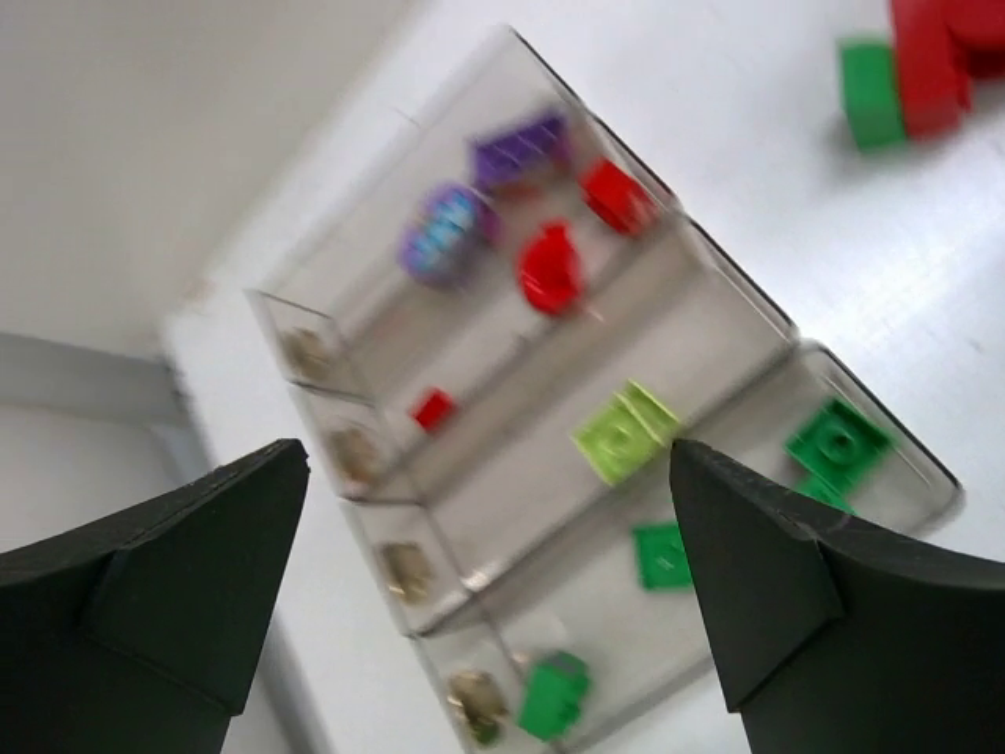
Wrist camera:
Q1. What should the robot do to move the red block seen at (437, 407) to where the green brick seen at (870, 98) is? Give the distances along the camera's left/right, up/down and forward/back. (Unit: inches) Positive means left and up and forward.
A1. [-7.7, 5.3, -4.7]

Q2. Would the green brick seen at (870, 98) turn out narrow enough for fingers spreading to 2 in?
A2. yep

